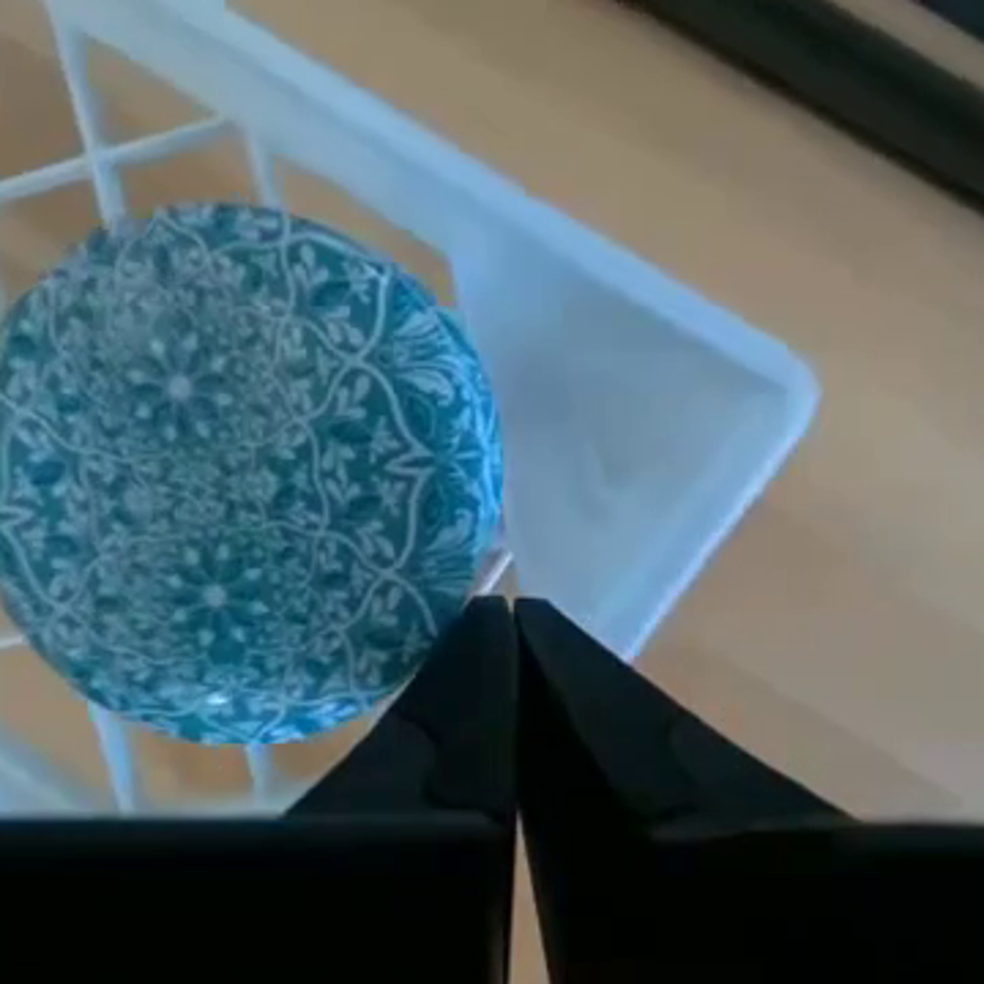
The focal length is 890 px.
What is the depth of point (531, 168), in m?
0.268
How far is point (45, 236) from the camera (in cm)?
29.1
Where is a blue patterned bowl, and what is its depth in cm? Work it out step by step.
Position in the image: (233, 490)
Edges: (122, 711), (334, 233)
Size in the image = sqrt((334 - 122)**2 + (711 - 233)**2) = 523 px
Actual size ~ 6.1 cm
Distance from the camera = focal length * actual size / size in the image = 890 * 6.1 / 523 = 10.4 cm
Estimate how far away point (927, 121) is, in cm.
23.9
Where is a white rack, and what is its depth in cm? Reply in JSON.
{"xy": [651, 397], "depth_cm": 12.7}
